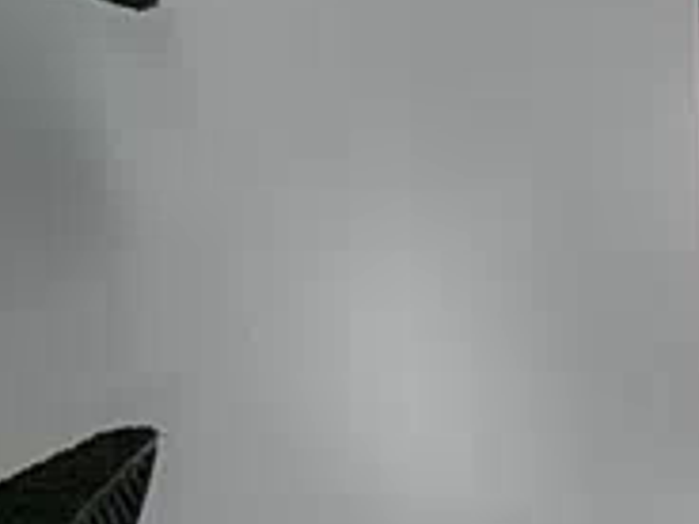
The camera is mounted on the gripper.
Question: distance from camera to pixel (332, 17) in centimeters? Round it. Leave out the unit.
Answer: 26

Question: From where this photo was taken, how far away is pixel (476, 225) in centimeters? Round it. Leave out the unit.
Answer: 32

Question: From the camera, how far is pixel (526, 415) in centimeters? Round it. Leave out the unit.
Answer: 37

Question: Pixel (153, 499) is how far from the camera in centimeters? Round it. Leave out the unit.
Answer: 26

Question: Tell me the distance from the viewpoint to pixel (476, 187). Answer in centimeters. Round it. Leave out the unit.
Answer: 32

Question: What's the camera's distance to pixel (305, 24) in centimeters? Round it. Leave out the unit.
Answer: 26

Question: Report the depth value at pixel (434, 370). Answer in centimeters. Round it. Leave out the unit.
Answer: 33

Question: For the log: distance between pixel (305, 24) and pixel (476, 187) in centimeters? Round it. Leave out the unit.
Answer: 10

